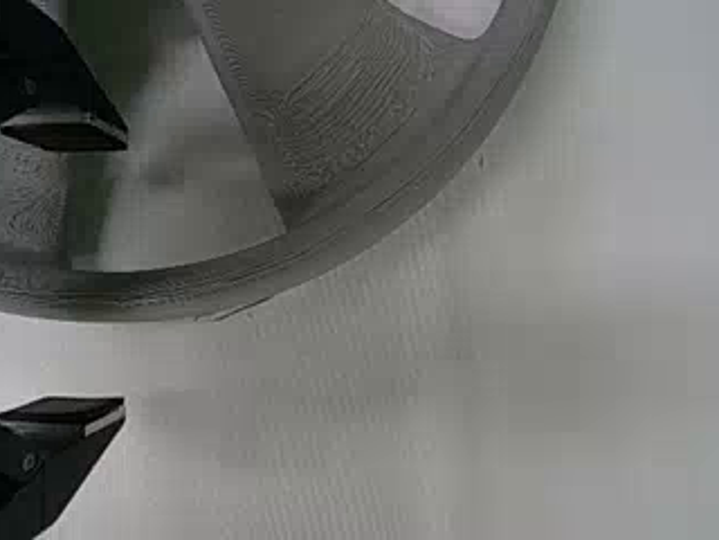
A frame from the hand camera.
* **pixel column 10, row 253 range from camera:** 14.9 centimetres
* **estimated depth of pixel column 533, row 421:** 19.3 centimetres
* **estimated depth of pixel column 1, row 203:** 15.8 centimetres
* **depth at pixel column 165, row 322:** 18.5 centimetres
* **pixel column 246, row 496 depth from viewpoint:** 18.5 centimetres
* **pixel column 335, row 185 z distance from camera:** 17.5 centimetres
* **pixel column 675, row 82 depth from viewpoint:** 20.0 centimetres
